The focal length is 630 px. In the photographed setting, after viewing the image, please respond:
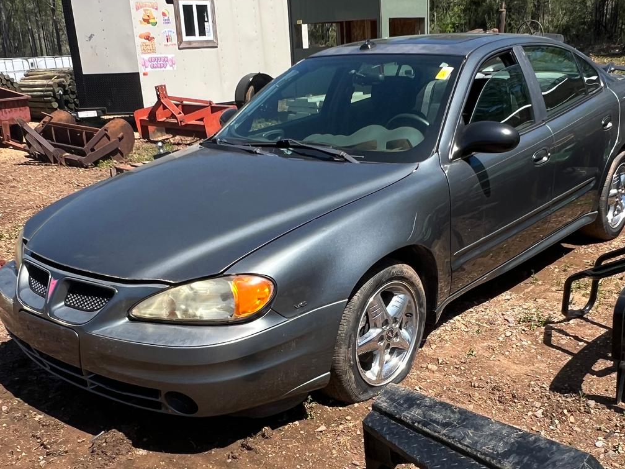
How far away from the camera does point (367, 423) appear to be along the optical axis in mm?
2252

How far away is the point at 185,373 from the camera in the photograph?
250 centimetres

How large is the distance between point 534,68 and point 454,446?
306cm

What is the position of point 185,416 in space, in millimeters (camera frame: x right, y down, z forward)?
(-533, 761, 2627)

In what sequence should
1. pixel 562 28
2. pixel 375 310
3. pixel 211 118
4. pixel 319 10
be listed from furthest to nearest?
pixel 562 28 → pixel 319 10 → pixel 211 118 → pixel 375 310

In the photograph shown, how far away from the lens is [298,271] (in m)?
2.62

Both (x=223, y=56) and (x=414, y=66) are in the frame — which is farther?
(x=223, y=56)

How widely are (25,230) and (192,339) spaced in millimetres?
1429

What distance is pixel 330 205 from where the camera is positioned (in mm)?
2920

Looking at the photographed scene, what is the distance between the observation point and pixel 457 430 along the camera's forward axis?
2059mm

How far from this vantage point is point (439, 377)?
3418 mm

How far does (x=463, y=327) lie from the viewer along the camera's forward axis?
13.0 ft

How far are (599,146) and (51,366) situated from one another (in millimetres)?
3978

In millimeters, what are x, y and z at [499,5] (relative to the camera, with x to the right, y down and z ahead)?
(9299, -11329, 31189)

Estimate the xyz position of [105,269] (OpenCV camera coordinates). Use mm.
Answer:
(-875, 149, 2650)

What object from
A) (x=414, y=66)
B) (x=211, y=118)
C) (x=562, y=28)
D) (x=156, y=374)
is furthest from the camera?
(x=562, y=28)

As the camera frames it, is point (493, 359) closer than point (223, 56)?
Yes

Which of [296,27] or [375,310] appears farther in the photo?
[296,27]

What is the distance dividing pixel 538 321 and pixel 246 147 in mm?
2133

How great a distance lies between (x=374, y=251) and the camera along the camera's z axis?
9.52 feet

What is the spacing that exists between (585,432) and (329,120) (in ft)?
7.18

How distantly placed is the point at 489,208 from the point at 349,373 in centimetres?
134

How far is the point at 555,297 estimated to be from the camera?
435 centimetres
